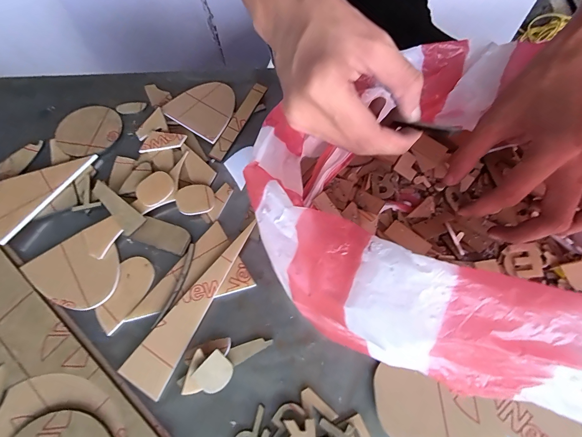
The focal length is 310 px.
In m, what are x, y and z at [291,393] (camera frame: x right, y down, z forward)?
(0.000, 0.144, 0.252)

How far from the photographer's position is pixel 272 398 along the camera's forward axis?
0.25 m

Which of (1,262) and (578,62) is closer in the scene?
(578,62)

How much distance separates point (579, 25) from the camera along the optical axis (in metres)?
0.22

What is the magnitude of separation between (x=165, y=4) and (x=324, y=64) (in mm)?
1216

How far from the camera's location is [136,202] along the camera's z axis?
12.13 inches

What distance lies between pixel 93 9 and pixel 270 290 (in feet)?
4.19

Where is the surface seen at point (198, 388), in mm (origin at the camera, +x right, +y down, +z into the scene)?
(-75, 136, 245)

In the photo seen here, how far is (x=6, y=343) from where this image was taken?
265mm

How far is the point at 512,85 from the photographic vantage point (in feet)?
0.76

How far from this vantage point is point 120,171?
13.03 inches

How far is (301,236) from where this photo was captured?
0.609ft

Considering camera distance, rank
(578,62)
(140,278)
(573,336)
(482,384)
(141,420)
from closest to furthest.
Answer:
(573,336) → (482,384) → (578,62) → (141,420) → (140,278)

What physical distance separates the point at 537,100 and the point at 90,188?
0.40 metres

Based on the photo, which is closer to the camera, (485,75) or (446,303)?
(446,303)

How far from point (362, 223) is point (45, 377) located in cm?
30.2

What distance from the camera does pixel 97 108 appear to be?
36.3cm

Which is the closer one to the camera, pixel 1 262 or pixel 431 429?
pixel 431 429

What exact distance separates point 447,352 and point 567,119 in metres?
0.17

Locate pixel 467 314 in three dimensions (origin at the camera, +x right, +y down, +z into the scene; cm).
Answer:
(7.4, 4.0, 12.9)

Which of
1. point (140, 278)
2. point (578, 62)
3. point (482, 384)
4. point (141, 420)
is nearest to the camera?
point (482, 384)

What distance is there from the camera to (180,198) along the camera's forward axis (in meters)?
0.31

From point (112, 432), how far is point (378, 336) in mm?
229
